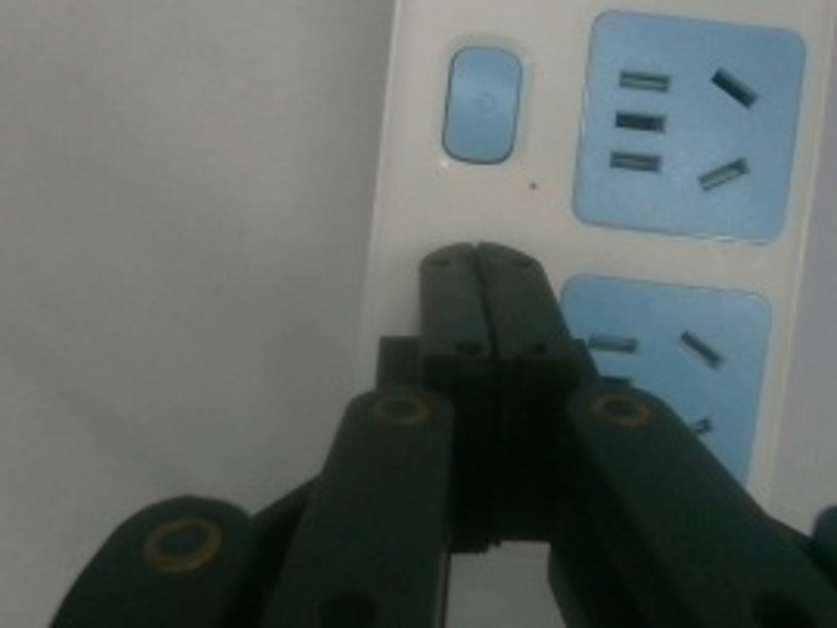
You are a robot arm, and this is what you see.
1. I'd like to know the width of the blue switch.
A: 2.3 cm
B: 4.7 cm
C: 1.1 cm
C
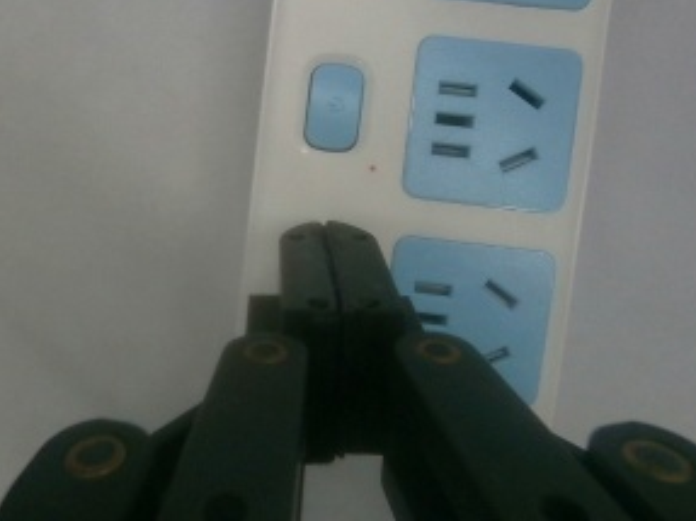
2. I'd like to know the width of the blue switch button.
1.1 cm.
